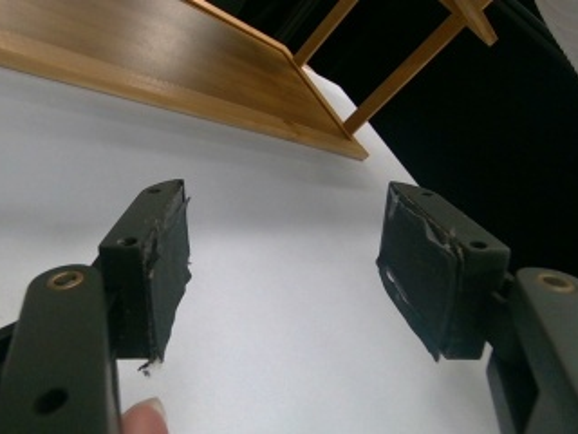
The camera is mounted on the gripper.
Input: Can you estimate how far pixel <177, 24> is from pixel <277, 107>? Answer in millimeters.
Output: 125 mm.
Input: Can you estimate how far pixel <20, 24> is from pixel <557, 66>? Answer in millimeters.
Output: 1284 mm.
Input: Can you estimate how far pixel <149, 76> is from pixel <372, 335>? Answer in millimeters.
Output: 240 mm.
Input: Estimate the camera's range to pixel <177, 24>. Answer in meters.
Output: 0.372 m.
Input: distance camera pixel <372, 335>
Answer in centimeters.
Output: 27.0 cm.
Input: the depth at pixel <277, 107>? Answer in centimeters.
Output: 41.2 cm.
